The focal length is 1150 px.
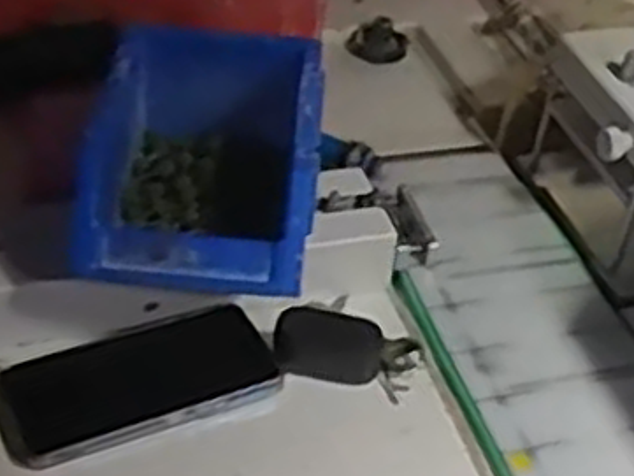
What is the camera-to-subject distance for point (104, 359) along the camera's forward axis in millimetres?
649

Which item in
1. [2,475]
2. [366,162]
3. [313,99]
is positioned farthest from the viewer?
[366,162]

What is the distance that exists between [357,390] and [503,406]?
0.267 ft

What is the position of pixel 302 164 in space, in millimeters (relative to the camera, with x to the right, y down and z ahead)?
(-7, -39, 602)

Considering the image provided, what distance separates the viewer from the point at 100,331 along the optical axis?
2.169 ft

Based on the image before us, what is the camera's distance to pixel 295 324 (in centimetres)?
64.8

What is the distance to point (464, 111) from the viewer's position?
911 mm

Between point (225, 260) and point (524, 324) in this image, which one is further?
point (524, 324)

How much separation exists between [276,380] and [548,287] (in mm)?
186

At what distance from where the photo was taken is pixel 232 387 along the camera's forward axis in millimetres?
631

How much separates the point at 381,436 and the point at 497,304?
12.5 centimetres

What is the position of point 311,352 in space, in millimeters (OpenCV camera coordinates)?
(-3, 64, 647)

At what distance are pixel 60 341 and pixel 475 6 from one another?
534 millimetres

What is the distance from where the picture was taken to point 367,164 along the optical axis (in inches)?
30.43

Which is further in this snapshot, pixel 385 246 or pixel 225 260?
pixel 385 246

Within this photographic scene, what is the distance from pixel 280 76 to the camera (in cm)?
71.2

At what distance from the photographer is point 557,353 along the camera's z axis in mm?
662

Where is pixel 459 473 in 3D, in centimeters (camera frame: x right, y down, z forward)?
(7.4, 12.3, 59.7)

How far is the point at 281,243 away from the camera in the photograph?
0.593 meters

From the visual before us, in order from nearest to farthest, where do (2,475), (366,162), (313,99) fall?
(2,475) < (313,99) < (366,162)

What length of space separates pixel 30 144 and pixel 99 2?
0.128 meters

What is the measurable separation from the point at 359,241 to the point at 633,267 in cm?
17.9

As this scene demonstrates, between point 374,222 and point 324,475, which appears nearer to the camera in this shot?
point 324,475
